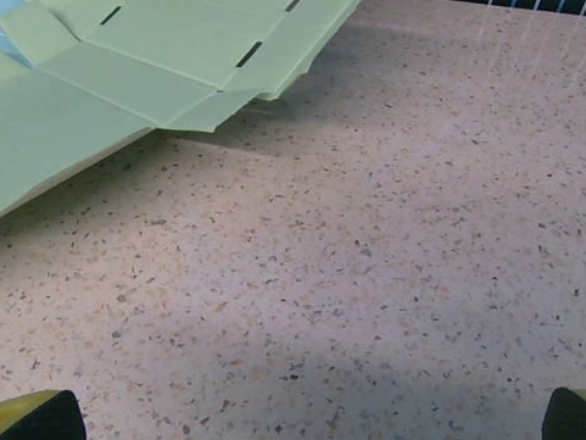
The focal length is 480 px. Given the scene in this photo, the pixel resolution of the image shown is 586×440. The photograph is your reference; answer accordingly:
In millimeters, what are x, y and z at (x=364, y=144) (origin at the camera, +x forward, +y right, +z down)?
(273, 41, -43)

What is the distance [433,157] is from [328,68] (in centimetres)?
10.6

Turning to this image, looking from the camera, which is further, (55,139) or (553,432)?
(55,139)

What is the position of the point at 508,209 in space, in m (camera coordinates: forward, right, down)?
(0.240, 0.110, -0.006)

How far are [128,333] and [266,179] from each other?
10.4cm

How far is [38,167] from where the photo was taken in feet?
0.727

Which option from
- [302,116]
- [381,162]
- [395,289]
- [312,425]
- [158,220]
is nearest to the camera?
[312,425]

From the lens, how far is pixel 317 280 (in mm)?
212

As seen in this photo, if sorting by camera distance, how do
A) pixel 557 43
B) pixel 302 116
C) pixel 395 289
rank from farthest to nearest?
pixel 557 43, pixel 302 116, pixel 395 289

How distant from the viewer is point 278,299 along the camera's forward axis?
20.5cm

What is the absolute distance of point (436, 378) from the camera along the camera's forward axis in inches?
7.12

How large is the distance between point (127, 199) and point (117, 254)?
0.116 ft

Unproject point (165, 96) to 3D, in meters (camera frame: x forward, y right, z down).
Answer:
(0.261, -0.069, -0.066)

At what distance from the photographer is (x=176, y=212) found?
0.239m

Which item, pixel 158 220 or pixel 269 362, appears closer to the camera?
pixel 269 362

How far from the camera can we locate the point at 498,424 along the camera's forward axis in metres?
0.168

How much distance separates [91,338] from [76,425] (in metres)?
0.110

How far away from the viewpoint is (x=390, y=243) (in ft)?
0.740

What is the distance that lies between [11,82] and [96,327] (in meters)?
0.198

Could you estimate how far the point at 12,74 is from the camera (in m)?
0.315

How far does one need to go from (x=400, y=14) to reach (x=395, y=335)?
0.285 m

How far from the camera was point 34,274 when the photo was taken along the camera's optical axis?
0.706 feet
